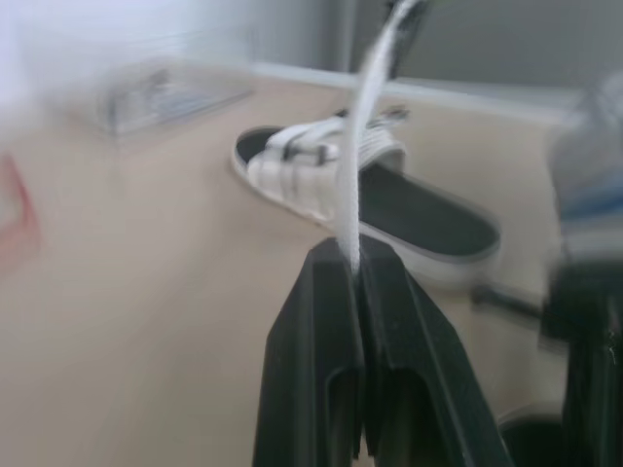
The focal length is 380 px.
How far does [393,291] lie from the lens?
6.8 cm

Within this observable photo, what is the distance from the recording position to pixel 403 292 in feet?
0.224

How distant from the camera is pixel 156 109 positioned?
1.556ft

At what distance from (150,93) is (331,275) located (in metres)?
0.484

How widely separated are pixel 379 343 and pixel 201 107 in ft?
1.798

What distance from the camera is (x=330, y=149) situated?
0.302 metres

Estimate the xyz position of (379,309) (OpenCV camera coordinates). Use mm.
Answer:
(11, 13, 65)

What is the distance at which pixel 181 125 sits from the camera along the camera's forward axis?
1.654 feet

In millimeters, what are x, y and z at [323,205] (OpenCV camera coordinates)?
(8, -20, 304)

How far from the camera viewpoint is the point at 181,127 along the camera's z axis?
0.498 m

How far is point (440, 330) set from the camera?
6.4cm

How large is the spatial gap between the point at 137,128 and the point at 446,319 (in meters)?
0.469

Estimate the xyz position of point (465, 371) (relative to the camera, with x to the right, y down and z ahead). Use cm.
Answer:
(2.4, 2.2, 5.9)

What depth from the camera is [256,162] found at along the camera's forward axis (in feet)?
1.098

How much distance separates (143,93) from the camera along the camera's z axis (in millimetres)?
463
